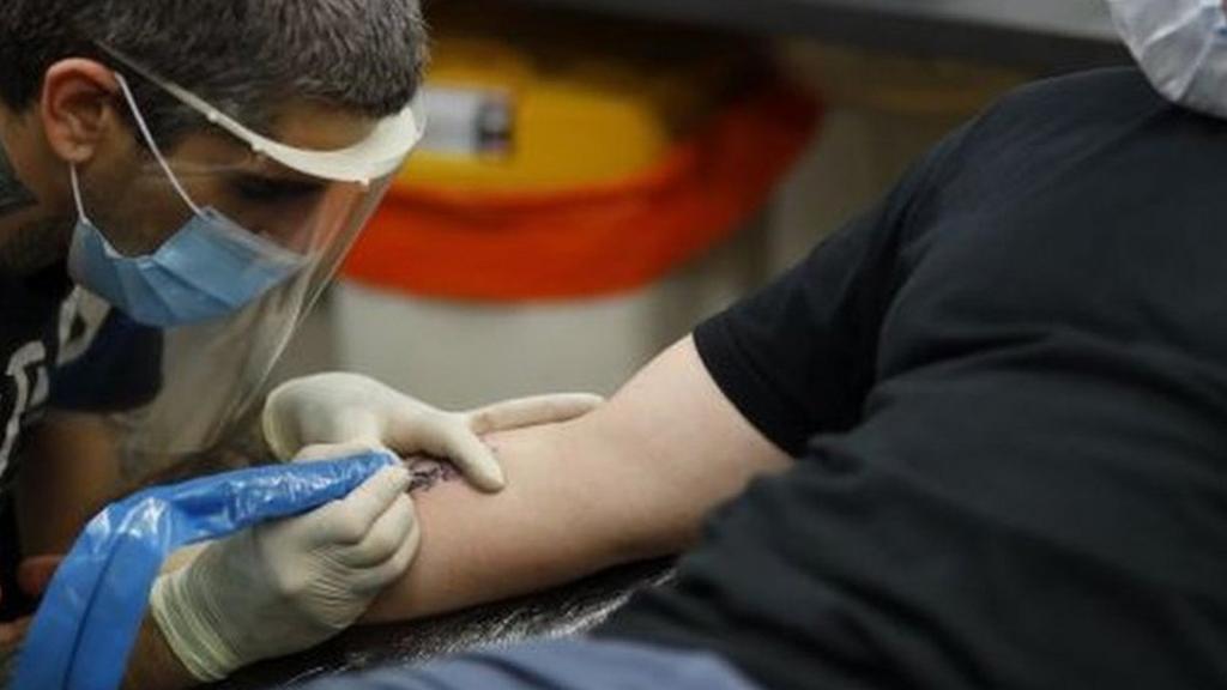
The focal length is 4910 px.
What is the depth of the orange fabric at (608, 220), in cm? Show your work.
Endpoints: (342, 268), (802, 148)
Physical span ≈ 37.0 cm
Span in the image = sqrt((802 - 342)^2 + (268 - 148)^2) = 475 px
Depth = focal length * physical span / span in the image = 4910 * 37.0 / 475 = 382.5 cm
